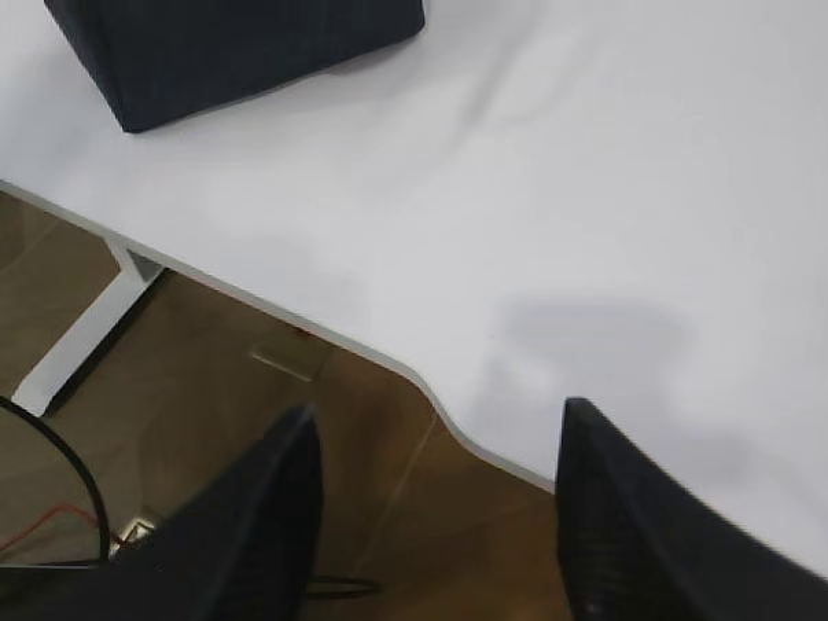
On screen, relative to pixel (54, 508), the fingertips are higher.
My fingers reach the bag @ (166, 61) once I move 15.7 centimeters to the left, 3.7 centimeters up and 34.3 centimeters forward.
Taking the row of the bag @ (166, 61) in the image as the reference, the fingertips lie below it.
